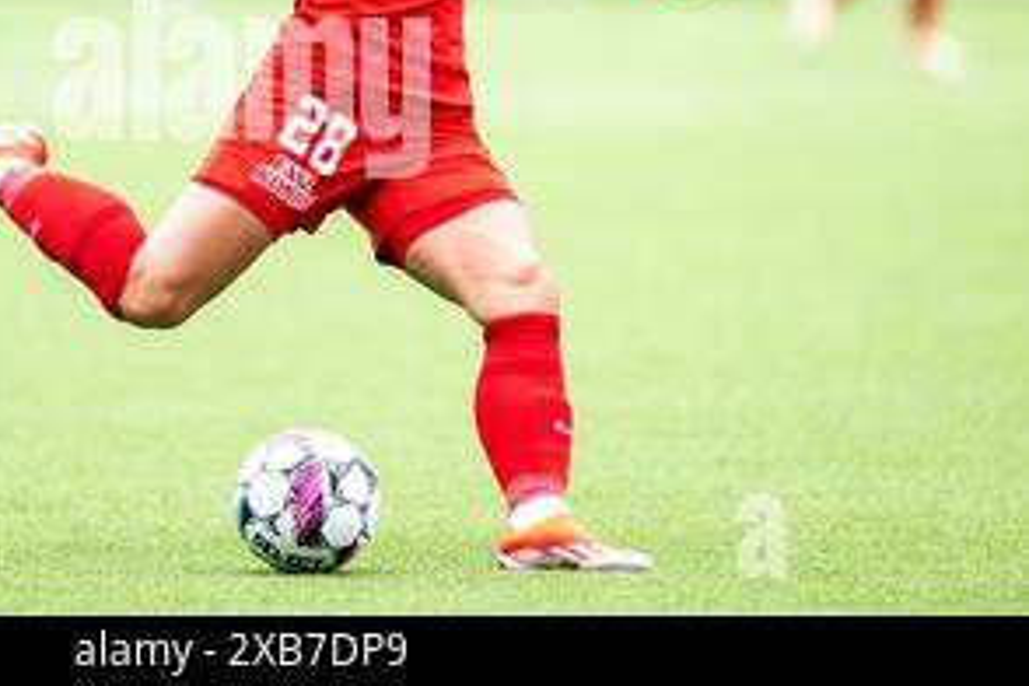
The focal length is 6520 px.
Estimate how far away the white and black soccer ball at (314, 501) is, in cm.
1280.5
